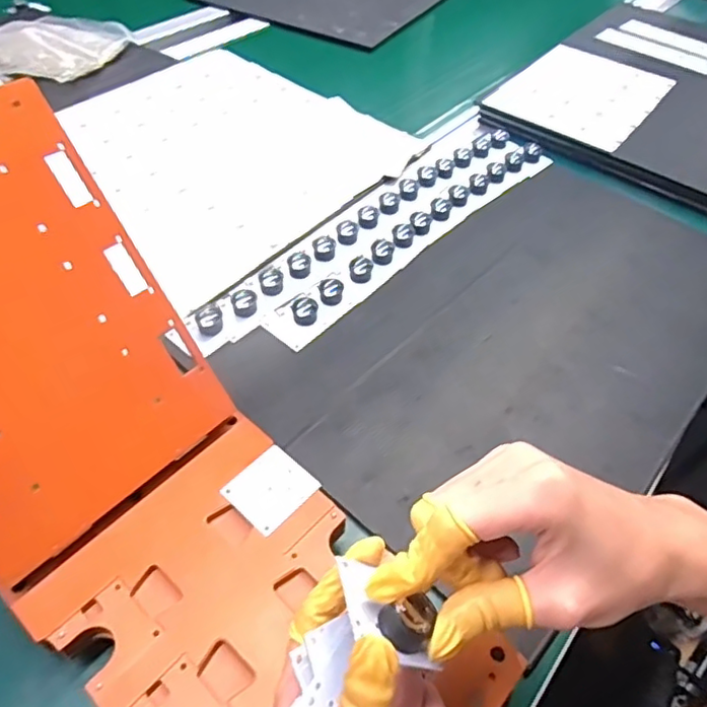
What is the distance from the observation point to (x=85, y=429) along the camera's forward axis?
0.36 m

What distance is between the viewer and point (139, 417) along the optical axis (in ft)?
1.25

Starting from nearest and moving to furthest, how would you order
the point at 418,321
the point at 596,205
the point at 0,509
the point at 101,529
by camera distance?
the point at 0,509
the point at 101,529
the point at 418,321
the point at 596,205

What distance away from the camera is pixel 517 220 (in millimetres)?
634

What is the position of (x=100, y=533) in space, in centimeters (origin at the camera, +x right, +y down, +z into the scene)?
(-15.1, 10.7, 37.3)

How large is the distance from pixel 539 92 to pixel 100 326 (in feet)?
2.10

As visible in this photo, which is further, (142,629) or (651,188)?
(651,188)

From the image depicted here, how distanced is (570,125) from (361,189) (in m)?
0.28

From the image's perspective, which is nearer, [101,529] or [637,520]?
[637,520]

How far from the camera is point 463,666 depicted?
1.081 ft

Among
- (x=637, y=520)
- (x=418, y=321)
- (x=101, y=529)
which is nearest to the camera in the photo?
(x=637, y=520)

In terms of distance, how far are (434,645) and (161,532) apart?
0.20m

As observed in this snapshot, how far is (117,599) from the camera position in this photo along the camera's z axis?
1.144 ft

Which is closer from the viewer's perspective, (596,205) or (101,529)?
(101,529)

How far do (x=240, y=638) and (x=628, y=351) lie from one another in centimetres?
38.2

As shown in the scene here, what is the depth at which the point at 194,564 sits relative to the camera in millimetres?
363

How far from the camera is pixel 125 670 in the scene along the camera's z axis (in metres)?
0.33

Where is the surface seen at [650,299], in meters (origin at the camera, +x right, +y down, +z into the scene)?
(0.275, -0.050, 0.556)

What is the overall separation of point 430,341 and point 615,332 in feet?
0.55

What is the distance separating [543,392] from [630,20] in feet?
2.48

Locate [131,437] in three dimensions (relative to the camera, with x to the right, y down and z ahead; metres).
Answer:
(-0.135, 0.051, 0.377)

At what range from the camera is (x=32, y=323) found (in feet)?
1.14

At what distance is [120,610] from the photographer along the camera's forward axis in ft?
1.13
